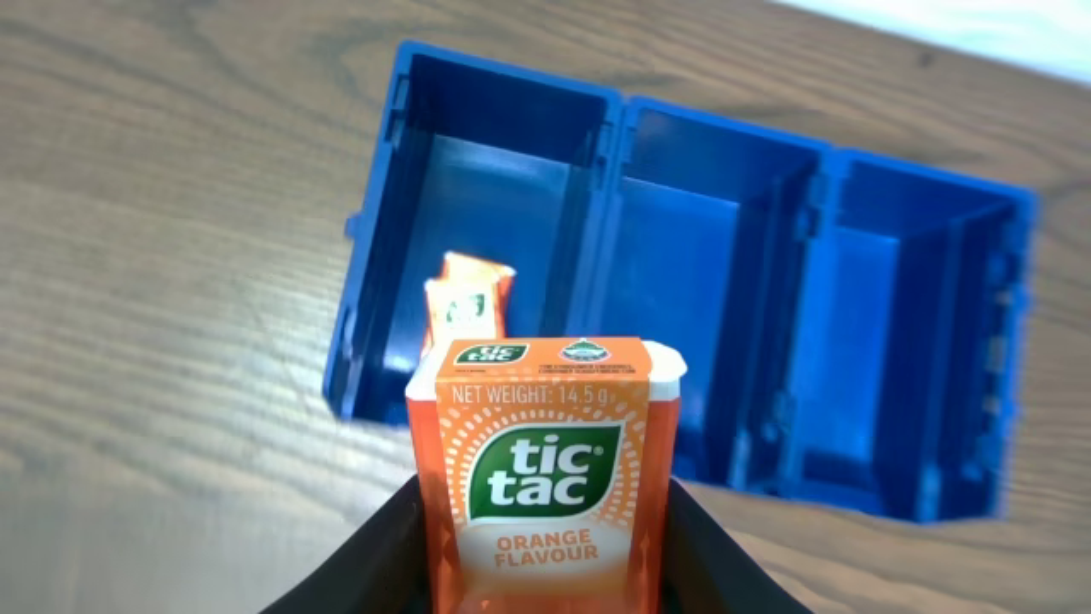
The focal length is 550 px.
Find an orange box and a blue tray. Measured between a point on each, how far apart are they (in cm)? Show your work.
Orange box: pixel (542, 415), depth ≈ 7.3 cm
Blue tray: pixel (808, 261), depth ≈ 24.5 cm
Difference across the image ≈ 12.6 cm
Depth difference = 24.5 − 7.3 = 17.2 cm
Straight-line distance = √(difference across the image² + depth difference²) = √(12.6² + 17.2²) = 21.3 cm
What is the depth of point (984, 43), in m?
0.34
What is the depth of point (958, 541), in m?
0.32
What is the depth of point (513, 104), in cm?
26.3
